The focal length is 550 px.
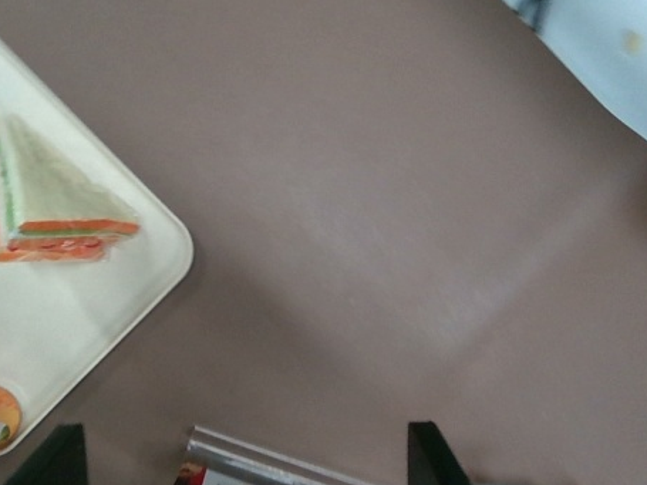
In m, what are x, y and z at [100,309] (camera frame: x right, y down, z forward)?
(-0.190, 0.057, 0.454)

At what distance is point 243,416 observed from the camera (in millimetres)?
470

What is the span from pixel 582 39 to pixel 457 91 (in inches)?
4.04

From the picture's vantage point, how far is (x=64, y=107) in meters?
0.446

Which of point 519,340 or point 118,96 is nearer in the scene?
point 118,96

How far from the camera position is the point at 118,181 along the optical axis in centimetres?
45.2

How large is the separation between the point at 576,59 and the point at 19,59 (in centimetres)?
46.5

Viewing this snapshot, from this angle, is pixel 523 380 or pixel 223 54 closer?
pixel 223 54

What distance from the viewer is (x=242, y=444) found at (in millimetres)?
470

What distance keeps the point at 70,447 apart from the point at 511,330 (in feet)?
1.396

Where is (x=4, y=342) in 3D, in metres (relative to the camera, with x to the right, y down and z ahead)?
(-0.271, 0.085, 0.447)

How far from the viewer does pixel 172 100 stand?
1.492 ft

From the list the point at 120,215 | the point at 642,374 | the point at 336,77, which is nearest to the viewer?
the point at 120,215

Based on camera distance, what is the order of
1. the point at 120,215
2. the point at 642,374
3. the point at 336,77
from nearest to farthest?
1. the point at 120,215
2. the point at 336,77
3. the point at 642,374

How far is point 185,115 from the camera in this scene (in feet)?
1.497

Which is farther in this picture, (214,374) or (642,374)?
(642,374)

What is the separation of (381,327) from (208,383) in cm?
15.7

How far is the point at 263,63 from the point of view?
461 millimetres

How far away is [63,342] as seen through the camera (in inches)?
17.79

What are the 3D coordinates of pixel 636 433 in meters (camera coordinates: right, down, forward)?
(0.276, 0.169, 0.502)

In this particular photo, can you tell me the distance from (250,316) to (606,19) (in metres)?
0.366

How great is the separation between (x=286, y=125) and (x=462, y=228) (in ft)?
0.574

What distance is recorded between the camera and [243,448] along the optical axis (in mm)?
470
